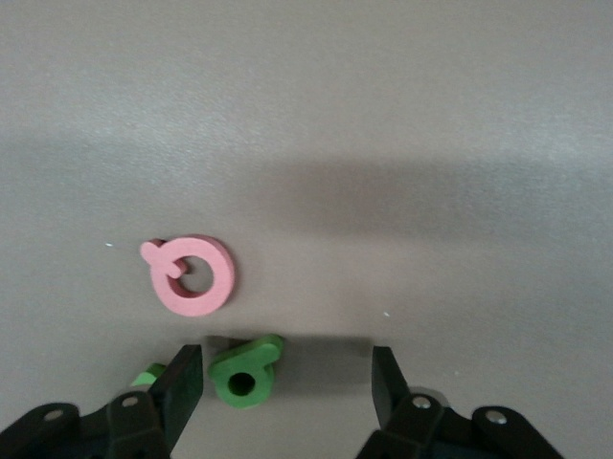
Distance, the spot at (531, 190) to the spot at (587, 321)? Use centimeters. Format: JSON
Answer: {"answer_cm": 6.1}
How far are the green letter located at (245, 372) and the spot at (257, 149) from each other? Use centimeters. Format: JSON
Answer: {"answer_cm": 9.1}
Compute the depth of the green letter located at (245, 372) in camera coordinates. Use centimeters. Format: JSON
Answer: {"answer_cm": 15.4}
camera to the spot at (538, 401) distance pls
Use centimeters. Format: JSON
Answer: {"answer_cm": 16.0}
